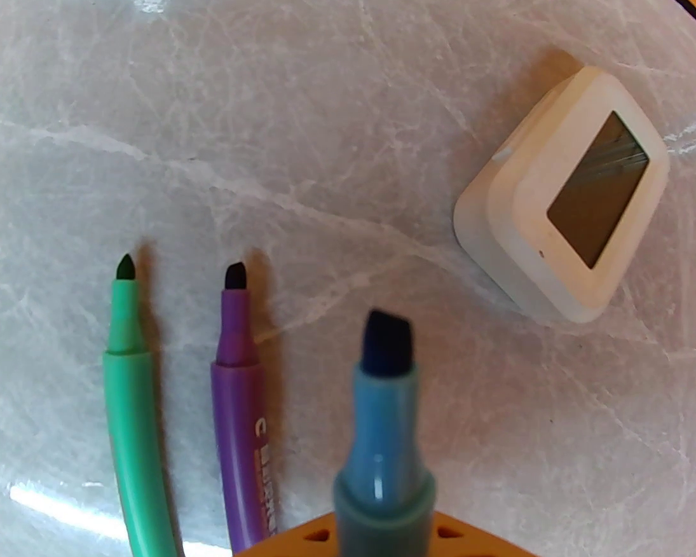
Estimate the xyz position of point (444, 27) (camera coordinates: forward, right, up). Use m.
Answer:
(0.134, 0.034, 0.094)

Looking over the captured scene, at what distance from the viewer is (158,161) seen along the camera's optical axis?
4.48 inches

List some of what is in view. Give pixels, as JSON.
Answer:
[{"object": "blue marker", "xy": [382, 424]}]

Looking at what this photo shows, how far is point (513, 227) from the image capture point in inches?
4.18

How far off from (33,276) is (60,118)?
0.052m

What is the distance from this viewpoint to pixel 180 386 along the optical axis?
112 mm

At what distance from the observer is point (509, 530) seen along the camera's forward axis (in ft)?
0.430

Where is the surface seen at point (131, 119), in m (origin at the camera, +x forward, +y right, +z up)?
(0.112, -0.068, 0.050)

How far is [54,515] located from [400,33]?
206mm

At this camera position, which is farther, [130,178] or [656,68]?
[656,68]

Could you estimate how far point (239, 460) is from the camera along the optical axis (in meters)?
0.100

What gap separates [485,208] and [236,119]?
0.076m

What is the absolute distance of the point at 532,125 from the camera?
116 mm

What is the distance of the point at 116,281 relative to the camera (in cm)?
10.2

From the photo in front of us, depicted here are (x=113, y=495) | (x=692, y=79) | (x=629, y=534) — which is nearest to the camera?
(x=113, y=495)

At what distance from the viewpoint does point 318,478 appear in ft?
0.390

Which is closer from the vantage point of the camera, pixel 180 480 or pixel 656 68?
pixel 180 480

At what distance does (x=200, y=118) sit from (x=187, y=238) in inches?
1.46
